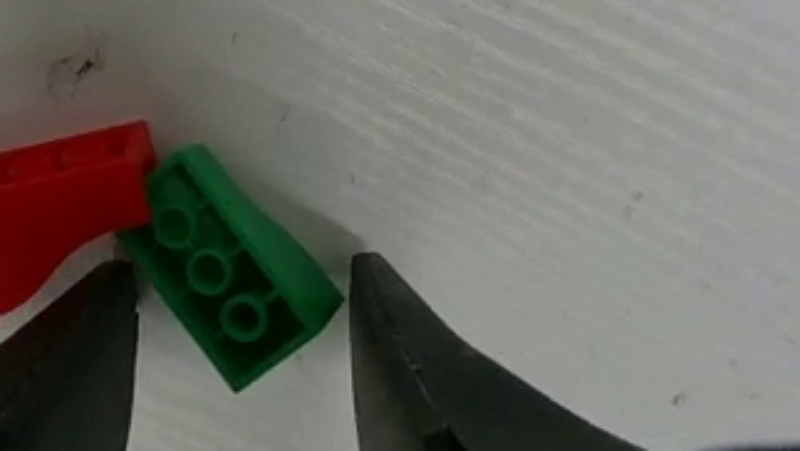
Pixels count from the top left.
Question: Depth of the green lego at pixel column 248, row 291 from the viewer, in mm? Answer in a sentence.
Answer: The range from the camera to the green lego at pixel column 248, row 291 is 136mm.

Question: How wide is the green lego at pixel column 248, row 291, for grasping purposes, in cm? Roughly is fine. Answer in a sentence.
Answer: The estimated width of the green lego at pixel column 248, row 291 is 2cm.

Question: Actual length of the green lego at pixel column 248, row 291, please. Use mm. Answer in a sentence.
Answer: The longest measurement of the green lego at pixel column 248, row 291 is around 32mm.

